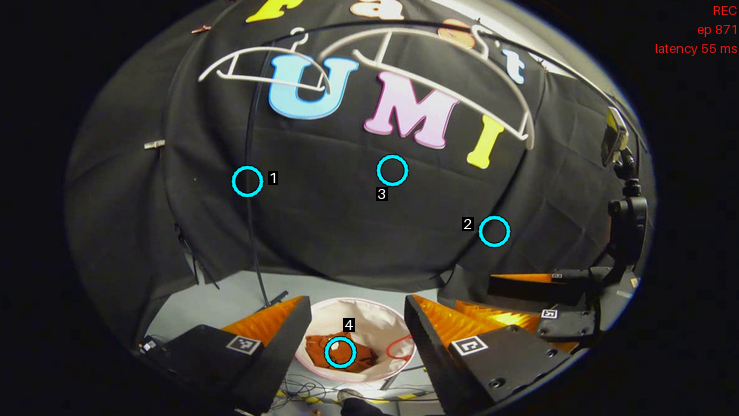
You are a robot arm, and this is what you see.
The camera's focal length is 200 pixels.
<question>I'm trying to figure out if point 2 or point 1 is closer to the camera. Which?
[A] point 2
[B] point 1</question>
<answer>B</answer>
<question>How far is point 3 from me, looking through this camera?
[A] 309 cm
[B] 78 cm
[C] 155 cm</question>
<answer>B</answer>
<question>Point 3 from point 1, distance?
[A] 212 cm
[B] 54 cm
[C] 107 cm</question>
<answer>B</answer>
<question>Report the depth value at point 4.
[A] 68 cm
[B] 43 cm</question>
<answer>A</answer>
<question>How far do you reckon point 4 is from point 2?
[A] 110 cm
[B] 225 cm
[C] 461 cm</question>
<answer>A</answer>
